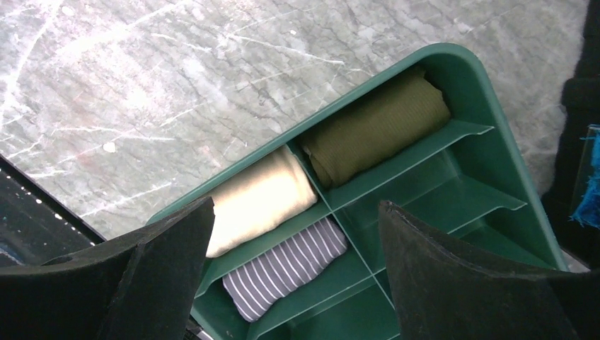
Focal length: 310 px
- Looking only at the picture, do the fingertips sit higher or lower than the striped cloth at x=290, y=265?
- higher
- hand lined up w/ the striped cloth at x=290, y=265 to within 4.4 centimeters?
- no
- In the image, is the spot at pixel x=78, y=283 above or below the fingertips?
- below
